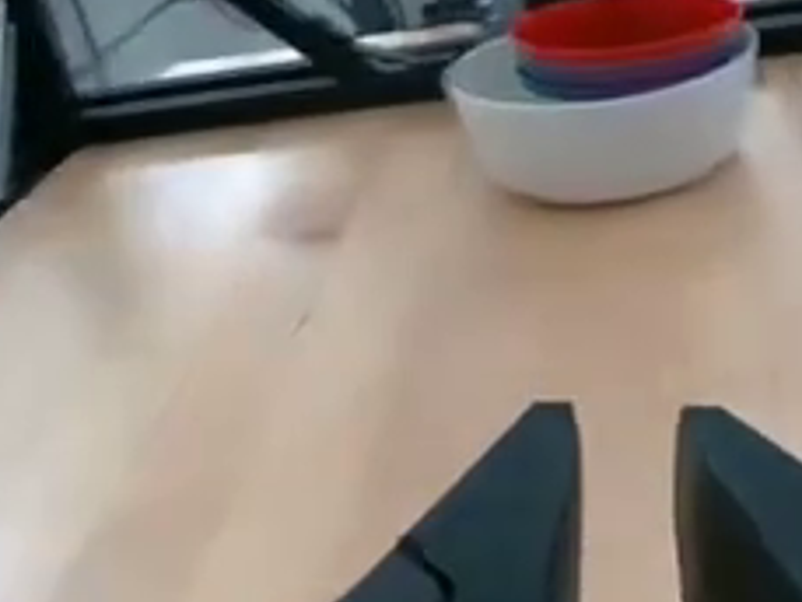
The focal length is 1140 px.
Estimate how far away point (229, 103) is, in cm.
77.3
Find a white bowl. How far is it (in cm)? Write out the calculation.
Position in the image: (611, 148)
Edges: (465, 125), (745, 114)
Size in the image = √((745 − 465)² + (125 − 114)²) = 280 px
Real size ≈ 13.8 cm
Depth = focal length × real size / size in the image = 1140 × 13.8 / 280 = 56.2 cm
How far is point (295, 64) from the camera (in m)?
0.789
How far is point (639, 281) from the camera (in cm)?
48.6
